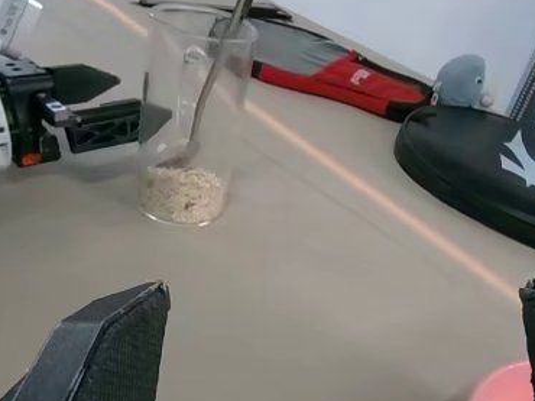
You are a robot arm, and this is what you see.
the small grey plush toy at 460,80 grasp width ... 5.3 cm
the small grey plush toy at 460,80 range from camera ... 64.4 cm
